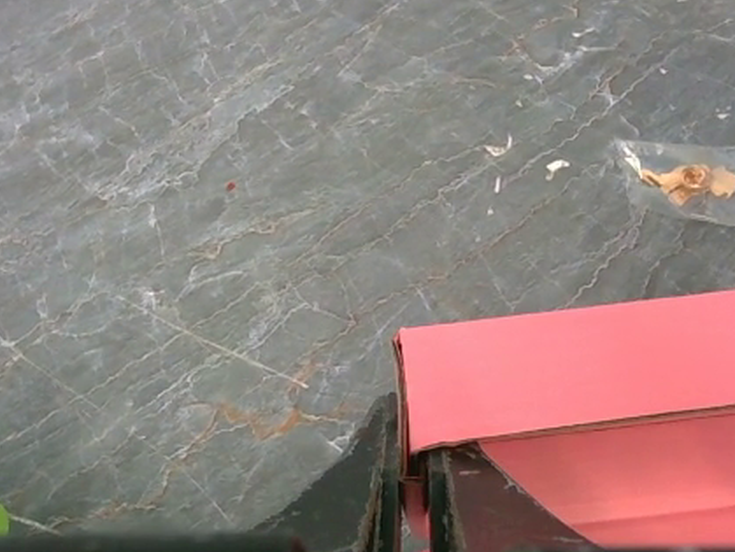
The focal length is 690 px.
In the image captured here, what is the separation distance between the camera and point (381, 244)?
10.02 inches

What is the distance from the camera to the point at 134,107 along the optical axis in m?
0.34

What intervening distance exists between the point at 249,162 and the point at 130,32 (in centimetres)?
13.3

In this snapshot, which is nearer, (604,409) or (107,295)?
(604,409)

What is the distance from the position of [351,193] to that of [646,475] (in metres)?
0.15

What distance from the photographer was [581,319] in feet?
0.37

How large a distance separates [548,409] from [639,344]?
0.02 m

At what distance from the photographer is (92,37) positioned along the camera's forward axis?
0.38 m

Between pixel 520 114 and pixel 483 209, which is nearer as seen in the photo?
pixel 483 209

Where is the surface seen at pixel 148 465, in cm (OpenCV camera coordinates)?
(-7.1, 6.2, 22.6)

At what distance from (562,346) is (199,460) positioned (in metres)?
0.15

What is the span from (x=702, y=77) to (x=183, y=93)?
228 millimetres

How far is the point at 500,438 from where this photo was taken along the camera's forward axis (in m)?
0.11

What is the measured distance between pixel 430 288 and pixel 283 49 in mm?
160

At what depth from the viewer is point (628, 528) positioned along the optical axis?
0.542 ft

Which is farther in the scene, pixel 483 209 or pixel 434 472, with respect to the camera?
pixel 483 209

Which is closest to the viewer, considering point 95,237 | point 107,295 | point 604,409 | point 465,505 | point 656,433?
point 465,505

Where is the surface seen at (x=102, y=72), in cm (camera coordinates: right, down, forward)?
(-13.1, -10.1, 36.2)

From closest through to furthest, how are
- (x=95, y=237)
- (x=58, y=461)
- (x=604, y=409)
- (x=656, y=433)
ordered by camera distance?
1. (x=604, y=409)
2. (x=656, y=433)
3. (x=58, y=461)
4. (x=95, y=237)

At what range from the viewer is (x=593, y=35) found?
0.29 meters

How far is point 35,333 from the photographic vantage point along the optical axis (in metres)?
0.27

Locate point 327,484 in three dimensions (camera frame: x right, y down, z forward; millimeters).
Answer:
(-6, 29, 95)

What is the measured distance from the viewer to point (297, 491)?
208 millimetres
